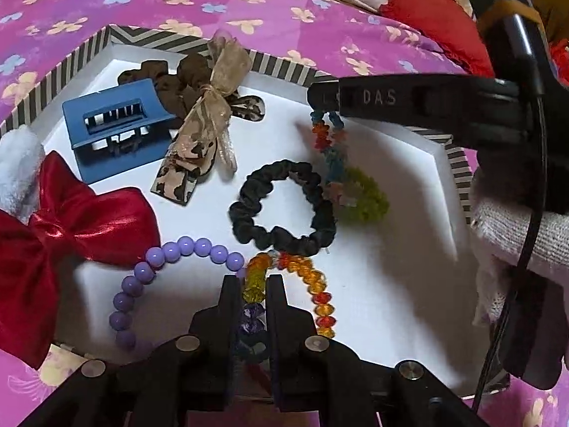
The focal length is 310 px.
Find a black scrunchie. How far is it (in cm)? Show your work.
Position in the image: (259, 184)
Edge pixels: (238, 199), (333, 213)
Size in the image = √((333 − 238)² + (213 − 199)²) = 96 px
True size ≈ 5.8 cm
Depth = focal length × true size ÷ size in the image = 310 × 5.8 ÷ 96 = 18.7 cm
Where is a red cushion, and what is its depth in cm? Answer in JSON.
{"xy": [427, 9], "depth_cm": 55.9}
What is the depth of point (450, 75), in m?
0.073
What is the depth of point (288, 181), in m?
0.200
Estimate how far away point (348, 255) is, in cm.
18.0
